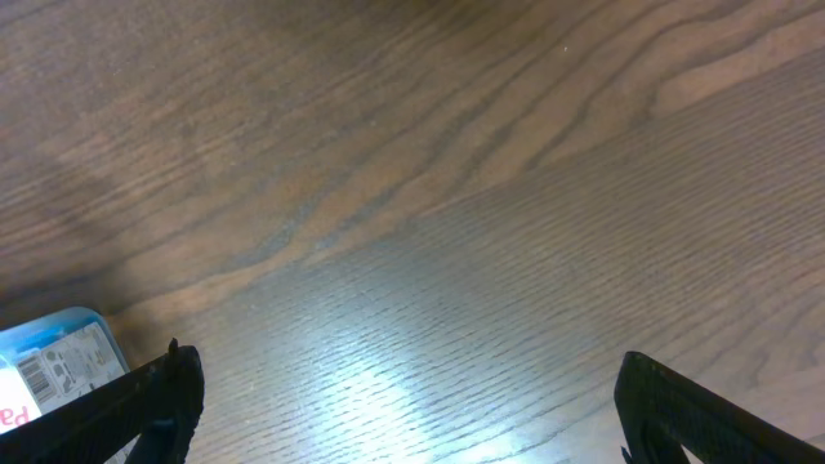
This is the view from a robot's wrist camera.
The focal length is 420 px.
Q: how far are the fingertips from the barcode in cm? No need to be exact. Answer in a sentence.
The fingertips are 22 cm from the barcode.
